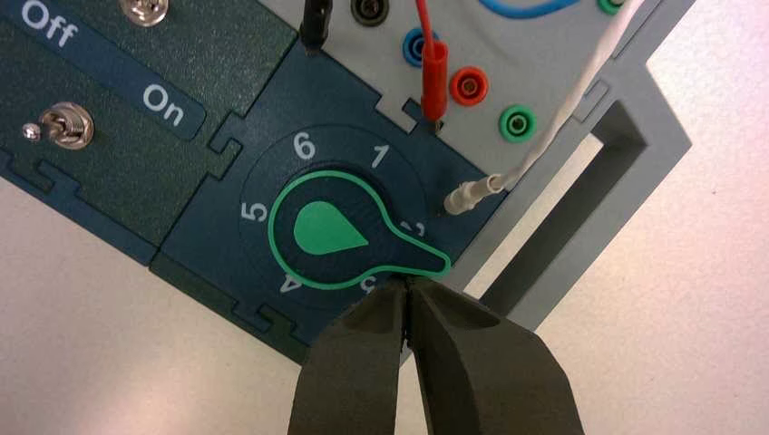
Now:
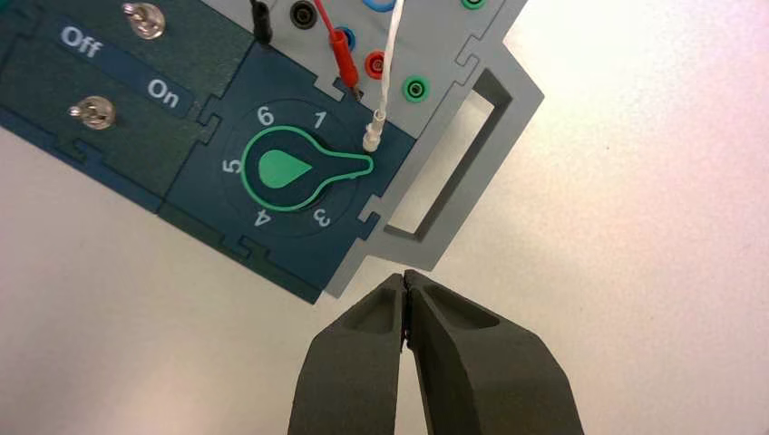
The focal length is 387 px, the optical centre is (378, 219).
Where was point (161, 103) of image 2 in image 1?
[160, 119]
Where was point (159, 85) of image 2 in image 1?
[157, 93]
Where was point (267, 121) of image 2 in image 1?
[305, 154]
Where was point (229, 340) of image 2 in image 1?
[234, 385]
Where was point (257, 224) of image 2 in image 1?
[284, 290]
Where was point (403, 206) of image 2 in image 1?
hidden
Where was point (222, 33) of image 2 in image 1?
[251, 25]
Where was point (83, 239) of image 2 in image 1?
[63, 258]
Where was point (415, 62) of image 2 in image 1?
[521, 86]
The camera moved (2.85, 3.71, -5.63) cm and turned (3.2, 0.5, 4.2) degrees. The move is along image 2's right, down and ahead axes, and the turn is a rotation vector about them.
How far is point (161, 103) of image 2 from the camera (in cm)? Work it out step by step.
Same point in image 1: (160, 119)
Lens distortion: small
Without the rotation = (160, 119) rotated by (-3.2, -0.5, -4.2) degrees = (152, 157)
Shift in y = 157 − 103 = 54 px
Pixels from centre = 157 − 219 = -62 px
Depth = (focal length × move down − pixels from centre × move ahead) / shift = (387 × 3.71 − (-62) × (-5.63)) / 54 = (1435.77 − 349.06) / 54 = 1086.71 / 54 = 20.1 cm
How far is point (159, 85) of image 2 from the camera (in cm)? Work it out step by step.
Same point in image 1: (157, 93)
Lens distortion: small
Without the rotation = (157, 93) rotated by (-3.2, -0.5, -4.2) degrees = (148, 132)
Shift in y = 132 − 85 = 47 px
Pixels from centre = 132 − 219 = -87 px
Depth = (focal length × move down − pixels from centre × move ahead) / shift = (387 × 3.71 − (-87) × (-5.63)) / 47 = (1435.77 − 489.81) / 47 = 945.96 / 47 = 20.1 cm
